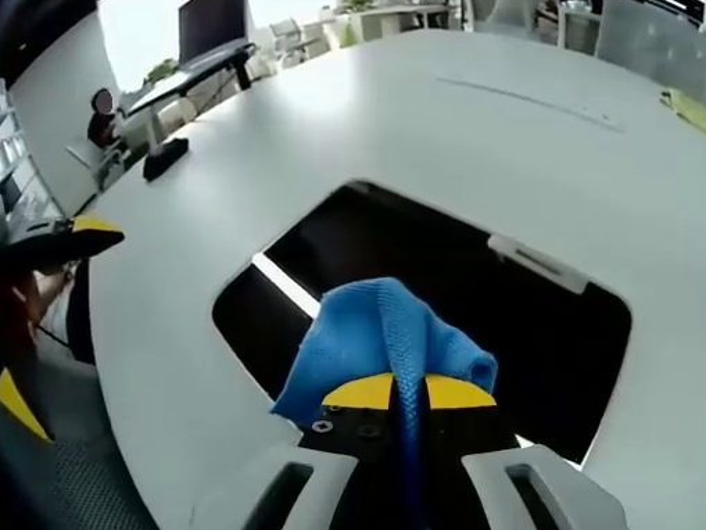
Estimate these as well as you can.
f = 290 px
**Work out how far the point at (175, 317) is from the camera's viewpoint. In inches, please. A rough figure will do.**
8 inches.

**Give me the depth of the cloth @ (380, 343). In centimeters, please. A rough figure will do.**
12 centimeters.

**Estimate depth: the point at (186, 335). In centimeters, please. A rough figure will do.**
18 centimeters.

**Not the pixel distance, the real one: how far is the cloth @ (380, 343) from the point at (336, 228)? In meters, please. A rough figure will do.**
0.10 meters.

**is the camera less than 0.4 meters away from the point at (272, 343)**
Yes.

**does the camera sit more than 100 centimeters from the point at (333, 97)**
No.

